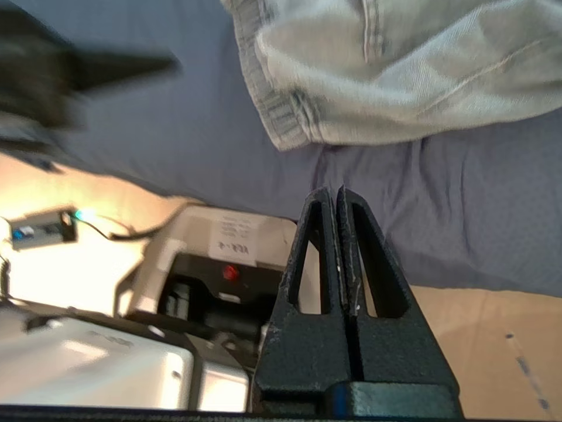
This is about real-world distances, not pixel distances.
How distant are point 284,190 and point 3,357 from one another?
1.065ft

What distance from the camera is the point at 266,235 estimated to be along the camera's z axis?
770mm

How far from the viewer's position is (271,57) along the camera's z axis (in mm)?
277

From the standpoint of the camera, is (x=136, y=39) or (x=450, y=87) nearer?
(x=450, y=87)

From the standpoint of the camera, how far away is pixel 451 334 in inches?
36.71

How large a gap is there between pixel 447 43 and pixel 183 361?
435 mm

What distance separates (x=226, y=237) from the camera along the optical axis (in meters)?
0.799

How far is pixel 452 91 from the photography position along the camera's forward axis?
0.283m

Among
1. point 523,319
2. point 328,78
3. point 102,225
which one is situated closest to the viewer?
point 328,78

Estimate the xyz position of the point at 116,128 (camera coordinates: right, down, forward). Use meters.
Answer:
(-0.183, -0.093, 0.432)

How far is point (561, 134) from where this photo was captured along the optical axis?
0.916 feet

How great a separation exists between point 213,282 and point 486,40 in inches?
26.41

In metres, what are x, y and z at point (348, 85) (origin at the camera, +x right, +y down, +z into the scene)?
(0.051, -0.094, 0.277)

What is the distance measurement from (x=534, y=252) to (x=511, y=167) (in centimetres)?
8.2

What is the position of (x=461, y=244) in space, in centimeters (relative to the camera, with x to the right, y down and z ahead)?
(16.5, 3.1, 33.3)

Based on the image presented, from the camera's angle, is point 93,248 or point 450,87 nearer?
point 450,87

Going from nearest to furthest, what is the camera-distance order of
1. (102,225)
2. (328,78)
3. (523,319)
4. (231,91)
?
(328,78) < (231,91) < (523,319) < (102,225)

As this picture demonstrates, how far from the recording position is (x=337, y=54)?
0.287m

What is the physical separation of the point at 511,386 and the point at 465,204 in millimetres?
840

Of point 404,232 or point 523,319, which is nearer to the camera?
point 404,232

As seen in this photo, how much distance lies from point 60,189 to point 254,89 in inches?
47.59

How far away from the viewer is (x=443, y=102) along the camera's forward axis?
0.932 feet

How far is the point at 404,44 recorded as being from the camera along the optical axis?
0.287 metres
